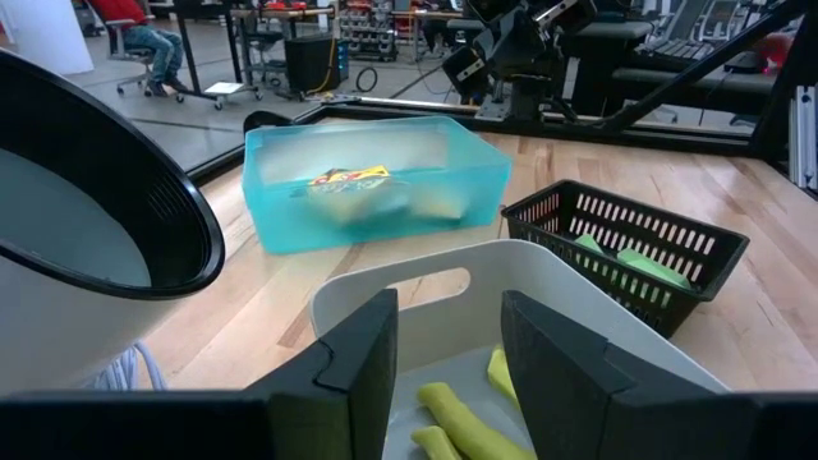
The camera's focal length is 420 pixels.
Measure the box seen at (439,193) for me, longest side. Measure in inches. Answer in a sentence.

The longest visible dimension of the box seen at (439,193) is 10.5 in.

distance from camera to the box seen at (439,193)? Measure in inches. Answer in a sentence.

The box seen at (439,193) sits 17.2 in from the camera.

